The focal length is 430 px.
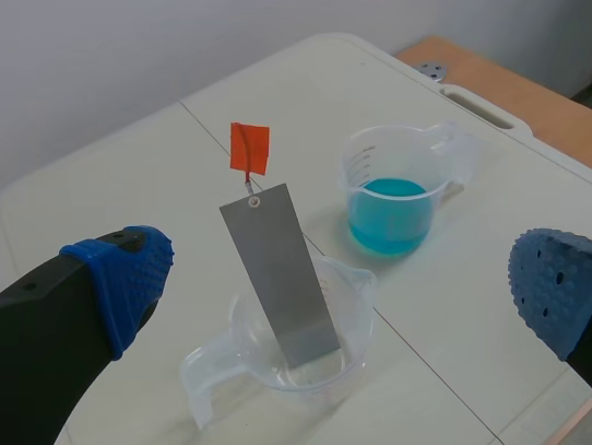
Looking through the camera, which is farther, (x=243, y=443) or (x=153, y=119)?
(x=153, y=119)

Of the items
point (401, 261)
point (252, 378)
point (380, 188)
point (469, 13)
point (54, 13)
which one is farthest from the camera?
point (469, 13)

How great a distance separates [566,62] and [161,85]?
1565mm

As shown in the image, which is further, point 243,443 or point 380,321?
point 380,321

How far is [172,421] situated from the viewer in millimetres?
317

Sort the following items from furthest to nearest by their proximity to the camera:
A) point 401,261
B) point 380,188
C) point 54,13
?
point 54,13, point 380,188, point 401,261

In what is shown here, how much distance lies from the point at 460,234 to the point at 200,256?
0.24 metres

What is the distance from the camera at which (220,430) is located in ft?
1.02

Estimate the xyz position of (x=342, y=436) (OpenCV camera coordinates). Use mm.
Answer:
(33, 152, 298)

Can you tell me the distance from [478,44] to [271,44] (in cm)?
69.5

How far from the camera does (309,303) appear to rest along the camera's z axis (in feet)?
0.99

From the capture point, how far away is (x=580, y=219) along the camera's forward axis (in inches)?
15.28

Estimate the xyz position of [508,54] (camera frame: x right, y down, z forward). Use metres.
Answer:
(0.647, -0.513, 1.299)

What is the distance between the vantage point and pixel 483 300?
351mm

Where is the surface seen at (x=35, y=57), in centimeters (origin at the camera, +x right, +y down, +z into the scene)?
(-34.6, -21.9, 57.4)

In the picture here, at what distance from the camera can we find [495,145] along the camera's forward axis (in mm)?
460

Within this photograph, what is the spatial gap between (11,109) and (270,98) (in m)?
0.36

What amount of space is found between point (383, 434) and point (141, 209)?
0.32 meters

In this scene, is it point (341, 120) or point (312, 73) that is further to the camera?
point (312, 73)

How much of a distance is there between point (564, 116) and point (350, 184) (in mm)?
645

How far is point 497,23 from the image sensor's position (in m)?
1.17

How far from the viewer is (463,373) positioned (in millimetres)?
315

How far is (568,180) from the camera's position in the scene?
1.371 feet
